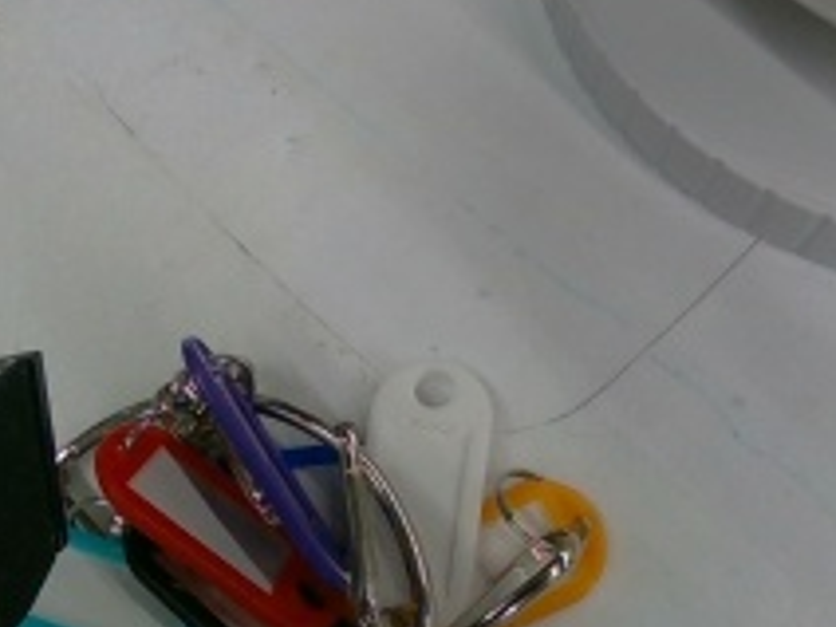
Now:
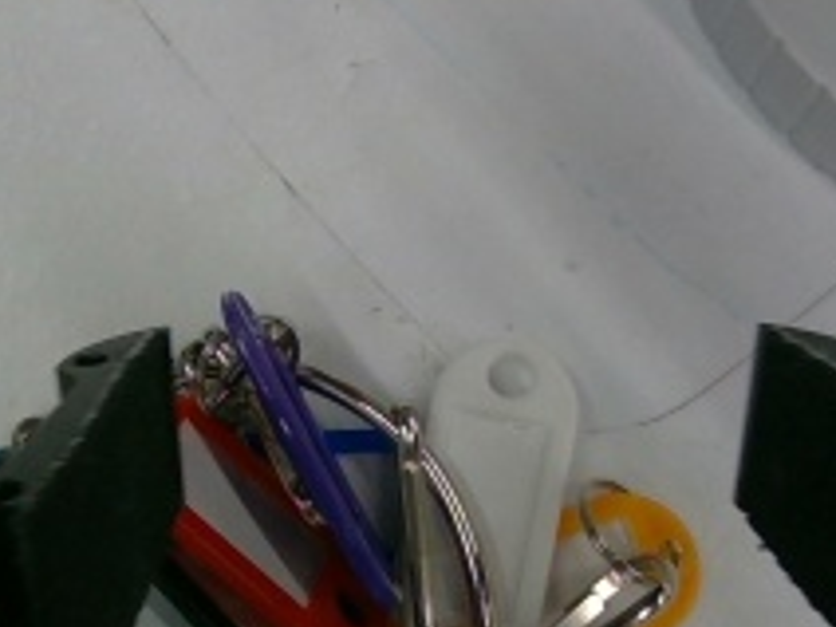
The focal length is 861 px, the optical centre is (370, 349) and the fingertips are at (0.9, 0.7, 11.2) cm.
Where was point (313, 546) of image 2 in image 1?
[274, 543]
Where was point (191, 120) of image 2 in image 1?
[156, 197]
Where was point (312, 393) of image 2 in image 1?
[269, 418]
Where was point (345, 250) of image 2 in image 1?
[291, 296]
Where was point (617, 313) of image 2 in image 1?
[524, 330]
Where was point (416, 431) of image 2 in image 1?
[355, 443]
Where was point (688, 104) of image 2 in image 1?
[572, 149]
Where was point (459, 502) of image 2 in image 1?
[396, 500]
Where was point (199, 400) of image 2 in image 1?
[172, 431]
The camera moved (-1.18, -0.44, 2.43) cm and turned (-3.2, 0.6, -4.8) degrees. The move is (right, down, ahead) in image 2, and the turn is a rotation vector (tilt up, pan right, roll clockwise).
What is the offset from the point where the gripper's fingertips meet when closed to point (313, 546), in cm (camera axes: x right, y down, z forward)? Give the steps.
Same point in image 1: (274, 543)
Lens distortion: small
Corrected for the turn = (274, 543) rotated by (3.2, -0.6, 4.8) degrees = (252, 484)
Shift in y = 484 − 546 = -62 px
Pixels from centre = 484 − 349 = 135 px
Depth = (focal length × move down − pixels from centre × move ahead) ÷ shift = (861 × (-0.44) − 135 × 2.43) ÷ (-62) = (-378.84 − 328.05) ÷ (-62) = -706.89 ÷ (-62) = 11.4 cm
Right of the camera = (x − centre x) × depth ÷ focal length = (313 − 370) × 11.4 ÷ 861 = -0.8 cm
Down from the camera = (y − centre y) × depth ÷ focal length = (546 − 349) × 11.4 ÷ 861 = 2.6 cm
Offset = (right, down, depth) − fingertips = (-0.8, 2.6, 11.4) − (0.9, 0.7, 11.2) = (-1.7, 1.9, 0.2) cm
Between the fingers? no
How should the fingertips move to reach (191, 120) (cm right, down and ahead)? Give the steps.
Same point in image 1: (156, 197)
Lens distortion: small
Corrected for the turn = (156, 197) rotated by (3.2, -0.6, 4.8) degrees = (159, 128)
Shift in x = 159 − 191 = -32 px
Pixels from centre = 159 − 370 = -211 px
Depth = (focal length × move right − pixels from centre × move ahead) ÷ shift = (861 × (-1.18) − (-211) × 2.43) ÷ (-32) = (-1015.98 − (-512.73)) ÷ (-32) = -503.25 ÷ (-32) = 15.7 cm
Right of the camera = (x − centre x) × depth ÷ focal length = (191 − 370) × 15.7 ÷ 861 = -3.3 cm
Down from the camera = (y − centre y) × depth ÷ focal length = (120 − 349) × 15.7 ÷ 861 = -4.2 cm
Offset = (right, down, depth) − fingertips = (-3.3, -4.2, 15.7) − (0.9, 0.7, 11.2) = (-4.2, -4.9, 4.5) cm
Between the fingers? no
